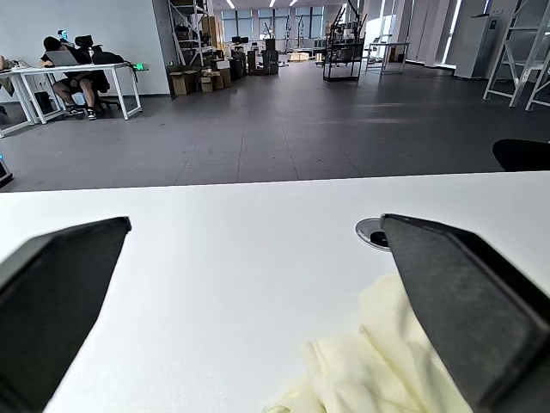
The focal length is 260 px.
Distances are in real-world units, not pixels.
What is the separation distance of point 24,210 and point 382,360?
51.9 cm

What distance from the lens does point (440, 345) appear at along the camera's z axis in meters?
0.065

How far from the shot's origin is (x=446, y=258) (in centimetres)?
6.3

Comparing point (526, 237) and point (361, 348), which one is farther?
point (526, 237)

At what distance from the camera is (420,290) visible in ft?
0.245

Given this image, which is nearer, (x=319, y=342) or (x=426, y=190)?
(x=319, y=342)

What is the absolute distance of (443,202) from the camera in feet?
1.250

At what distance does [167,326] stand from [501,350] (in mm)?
229

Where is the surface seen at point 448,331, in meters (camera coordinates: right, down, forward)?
(0.041, 0.027, 0.062)

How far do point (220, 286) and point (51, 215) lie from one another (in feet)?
0.998

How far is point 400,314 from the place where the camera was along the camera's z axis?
0.719ft

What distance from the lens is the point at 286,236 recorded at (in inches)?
12.70

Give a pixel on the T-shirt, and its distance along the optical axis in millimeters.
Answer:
(378, 366), 184 millimeters

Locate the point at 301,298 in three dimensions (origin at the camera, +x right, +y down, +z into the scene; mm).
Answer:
(25, 74, 242)

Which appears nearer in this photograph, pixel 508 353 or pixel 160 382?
pixel 508 353

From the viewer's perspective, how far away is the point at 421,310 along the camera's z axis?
75 millimetres

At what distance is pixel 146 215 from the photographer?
371mm

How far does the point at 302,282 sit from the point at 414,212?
0.210 m
